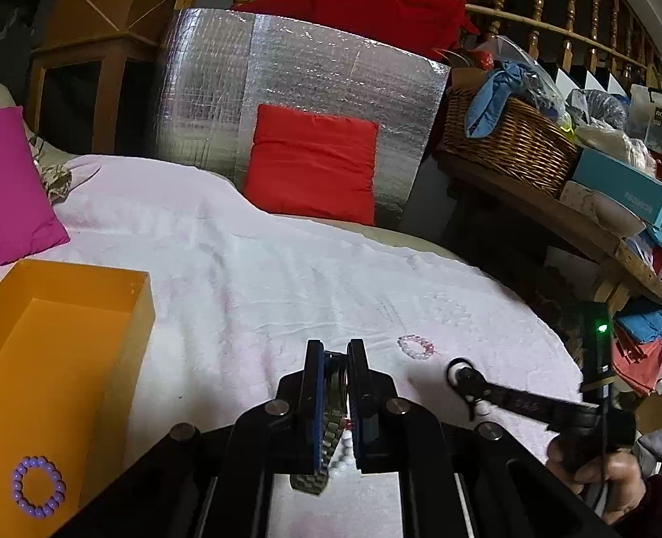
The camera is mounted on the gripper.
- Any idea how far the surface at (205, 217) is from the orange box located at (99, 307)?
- I get 31 cm.
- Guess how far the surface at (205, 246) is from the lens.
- Close to 49 cm.
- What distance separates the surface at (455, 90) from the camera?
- Approximately 77 cm.
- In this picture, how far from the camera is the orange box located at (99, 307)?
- The camera is 28 cm from the orange box located at (99, 307).
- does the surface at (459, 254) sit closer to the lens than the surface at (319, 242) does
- No.
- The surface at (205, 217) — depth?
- The camera is 55 cm from the surface at (205, 217).
